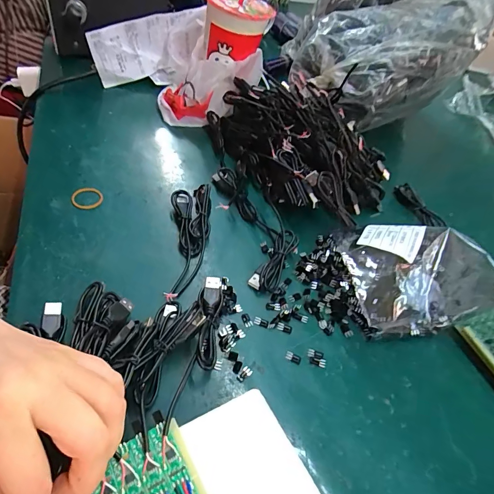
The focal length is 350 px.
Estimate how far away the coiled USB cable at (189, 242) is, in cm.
35.2
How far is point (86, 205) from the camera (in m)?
0.376
